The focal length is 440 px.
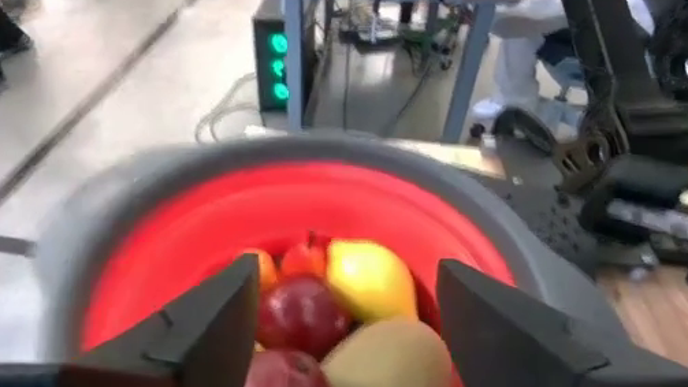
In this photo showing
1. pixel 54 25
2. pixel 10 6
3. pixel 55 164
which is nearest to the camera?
pixel 55 164

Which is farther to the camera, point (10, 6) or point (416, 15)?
point (10, 6)

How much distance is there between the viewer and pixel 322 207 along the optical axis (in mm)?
239

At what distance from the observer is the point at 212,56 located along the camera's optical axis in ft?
8.60

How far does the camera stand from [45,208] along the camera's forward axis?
1.62m

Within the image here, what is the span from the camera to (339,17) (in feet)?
8.19

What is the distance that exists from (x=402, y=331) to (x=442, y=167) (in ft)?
0.28

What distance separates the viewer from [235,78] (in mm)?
2434

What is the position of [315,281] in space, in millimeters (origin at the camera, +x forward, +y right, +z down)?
(207, -14, 41)

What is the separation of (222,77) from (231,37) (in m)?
0.53

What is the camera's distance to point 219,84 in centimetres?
237.2

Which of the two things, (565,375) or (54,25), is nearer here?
(565,375)

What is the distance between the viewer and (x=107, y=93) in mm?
2274

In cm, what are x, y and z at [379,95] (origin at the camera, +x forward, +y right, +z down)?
(226.2, 17.4, -49.3)

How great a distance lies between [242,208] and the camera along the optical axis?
0.753 ft

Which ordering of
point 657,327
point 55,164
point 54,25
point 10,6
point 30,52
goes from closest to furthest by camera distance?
1. point 657,327
2. point 55,164
3. point 30,52
4. point 54,25
5. point 10,6

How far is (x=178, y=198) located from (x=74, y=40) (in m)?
3.17

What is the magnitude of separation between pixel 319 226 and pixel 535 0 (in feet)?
5.36

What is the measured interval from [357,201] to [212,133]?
1917 mm

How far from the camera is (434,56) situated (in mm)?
2566

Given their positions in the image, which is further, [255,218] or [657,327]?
[657,327]

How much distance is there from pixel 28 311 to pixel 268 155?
146.4cm

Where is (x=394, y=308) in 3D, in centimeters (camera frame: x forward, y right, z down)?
(21.4, 2.4, 5.5)
